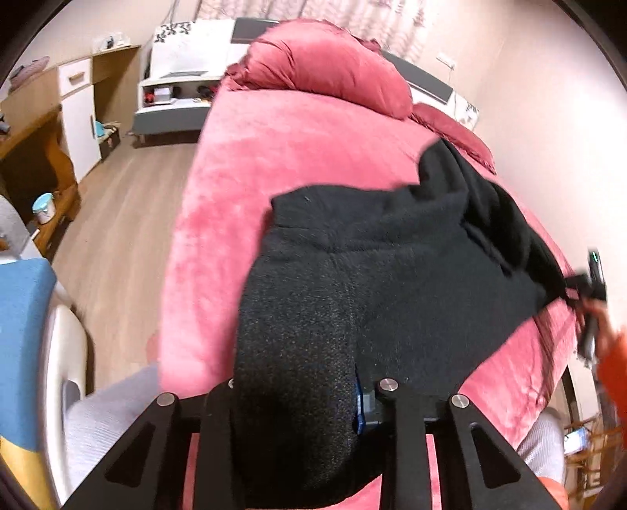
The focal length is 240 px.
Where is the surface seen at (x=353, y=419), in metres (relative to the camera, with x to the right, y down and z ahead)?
(0.014, 0.047, 0.065)

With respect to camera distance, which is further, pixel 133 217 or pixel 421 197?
pixel 133 217

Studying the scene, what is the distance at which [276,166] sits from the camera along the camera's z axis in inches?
13.84

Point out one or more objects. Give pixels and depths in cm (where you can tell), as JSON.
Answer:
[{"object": "large black knit garment", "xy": [392, 275], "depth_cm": 19.3}, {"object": "orange sleeve", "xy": [615, 365]}, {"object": "pink bed cover", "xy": [274, 157], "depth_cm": 36.8}, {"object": "wall", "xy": [549, 118]}]

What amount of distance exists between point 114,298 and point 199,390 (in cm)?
68.9

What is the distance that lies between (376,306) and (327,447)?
0.137 metres

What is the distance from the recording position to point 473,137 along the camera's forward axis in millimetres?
1026

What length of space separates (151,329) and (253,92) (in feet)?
2.774

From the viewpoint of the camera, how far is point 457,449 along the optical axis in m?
0.043

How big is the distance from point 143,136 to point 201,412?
1.734 metres

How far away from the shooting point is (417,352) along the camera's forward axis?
0.531 feet

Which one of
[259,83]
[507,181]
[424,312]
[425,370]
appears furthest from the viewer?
[507,181]

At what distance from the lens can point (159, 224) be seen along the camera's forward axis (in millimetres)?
799

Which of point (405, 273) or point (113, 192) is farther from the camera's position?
point (113, 192)

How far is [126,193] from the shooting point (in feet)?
2.797

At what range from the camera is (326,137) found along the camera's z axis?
468 mm

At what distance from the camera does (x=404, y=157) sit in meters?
0.528

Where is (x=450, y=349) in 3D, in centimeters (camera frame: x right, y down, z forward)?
(11.9, 6.6, 17.2)
